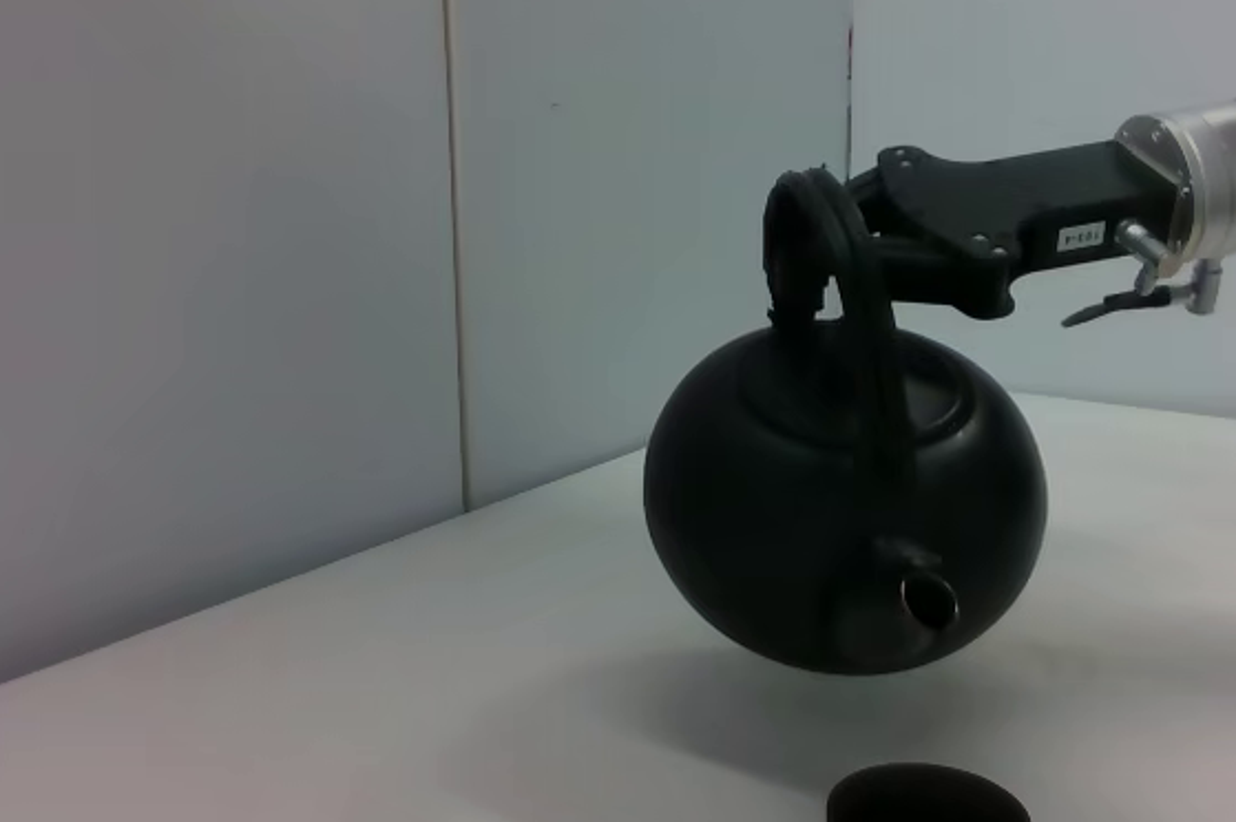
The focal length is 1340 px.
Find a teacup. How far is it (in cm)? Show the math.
Position in the image: (927, 816)
Edges: (828, 810), (1027, 810)
Apparent size = 1027 - 828 = 199 px
Physical size ≈ 5.2 cm
Depth = focal length * physical size / apparent size = 1340 * 5.2 / 199 = 35.0 cm
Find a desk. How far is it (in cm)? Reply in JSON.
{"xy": [376, 683], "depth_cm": 50.4}
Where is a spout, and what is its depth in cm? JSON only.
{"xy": [914, 591], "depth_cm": 36.3}
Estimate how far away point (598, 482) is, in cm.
75.9
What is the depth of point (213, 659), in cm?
53.1
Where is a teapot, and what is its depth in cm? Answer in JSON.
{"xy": [845, 507], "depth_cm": 37.6}
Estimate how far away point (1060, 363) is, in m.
0.942
